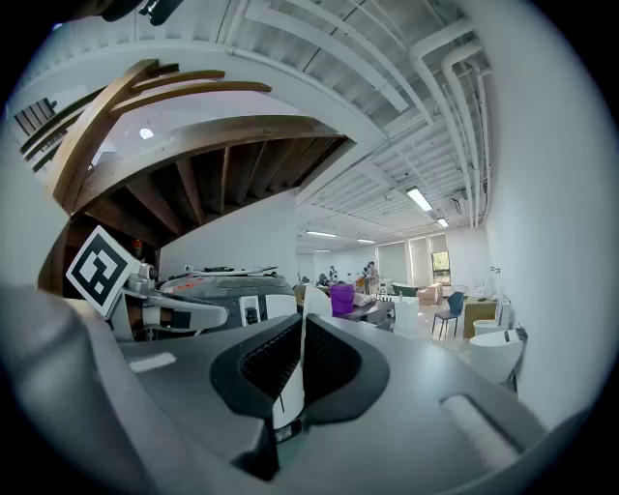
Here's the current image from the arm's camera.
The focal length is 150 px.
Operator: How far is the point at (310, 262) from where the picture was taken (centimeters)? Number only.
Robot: 599
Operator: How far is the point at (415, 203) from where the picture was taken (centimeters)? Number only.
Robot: 260
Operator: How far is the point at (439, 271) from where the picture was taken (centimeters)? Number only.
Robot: 421
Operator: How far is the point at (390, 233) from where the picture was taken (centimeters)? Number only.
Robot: 515
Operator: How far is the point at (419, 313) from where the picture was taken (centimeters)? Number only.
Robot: 328
